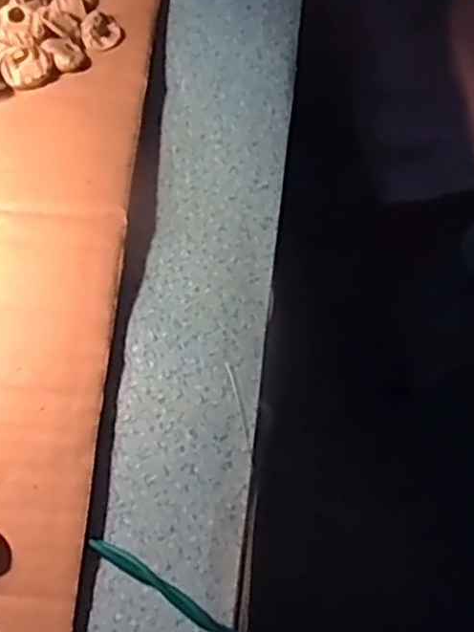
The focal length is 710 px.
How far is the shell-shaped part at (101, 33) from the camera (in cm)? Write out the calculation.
Opposite edges: (80, 33), (123, 33)
Actual size ≈ 2.2 cm
Apparent size = 123 − 80 = 43 px
Distance from the camera = focal length × actual size / apparent size = 710 × 2.2 / 43 = 36.3 cm
